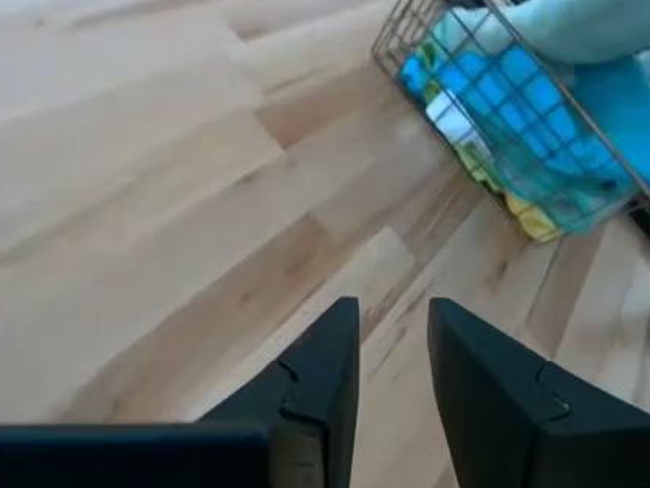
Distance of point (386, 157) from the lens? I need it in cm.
41.3 centimeters
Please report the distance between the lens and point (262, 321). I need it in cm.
29.0 centimeters
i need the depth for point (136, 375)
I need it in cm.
24.5 centimeters
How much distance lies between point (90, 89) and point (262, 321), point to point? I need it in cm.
17.1 centimeters
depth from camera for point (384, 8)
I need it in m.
0.524 meters
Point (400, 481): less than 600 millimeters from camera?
yes
